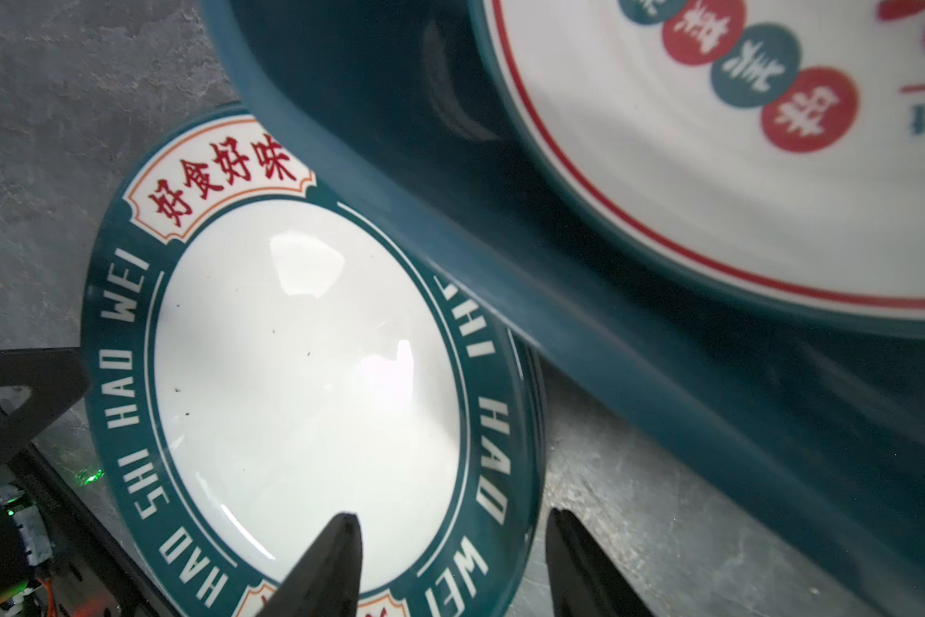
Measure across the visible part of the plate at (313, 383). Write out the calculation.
Real span ≈ 20.0 cm
Edge pixels: (90, 264), (507, 606)
Apparent span = sqrt((507 - 90)^2 + (606 - 264)^2) = 539 px
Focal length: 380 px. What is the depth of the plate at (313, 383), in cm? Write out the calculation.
Depth = focal length * real span / apparent span = 380 * 20.0 / 539 = 14.1 cm
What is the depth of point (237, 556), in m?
0.166
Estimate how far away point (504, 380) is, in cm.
10.4
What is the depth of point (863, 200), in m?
0.082
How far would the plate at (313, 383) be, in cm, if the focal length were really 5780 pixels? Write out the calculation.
Depth = focal length * real span / apparent span = 5780 * 20.0 / 539 = 214.5 cm
